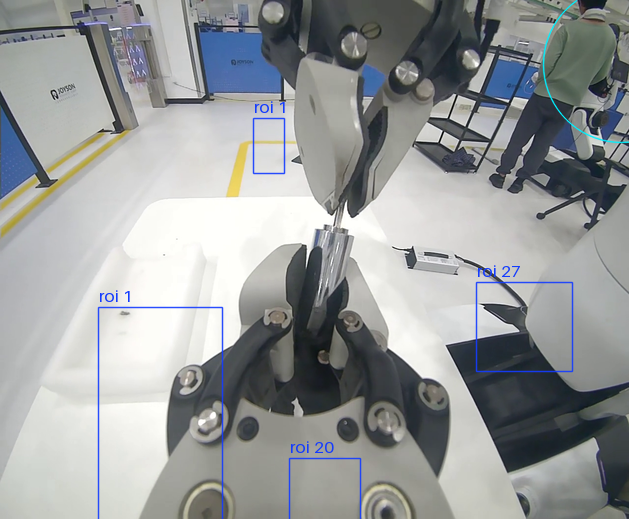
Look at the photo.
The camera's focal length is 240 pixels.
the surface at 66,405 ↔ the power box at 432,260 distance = 5.0 feet
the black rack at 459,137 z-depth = 7.0 feet
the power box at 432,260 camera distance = 4.4 feet
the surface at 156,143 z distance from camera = 9.0 feet
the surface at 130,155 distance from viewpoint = 8.1 feet
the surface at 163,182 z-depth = 6.6 feet
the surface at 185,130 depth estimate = 10.1 feet
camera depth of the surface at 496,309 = 2.5 feet
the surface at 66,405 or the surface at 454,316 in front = the surface at 66,405
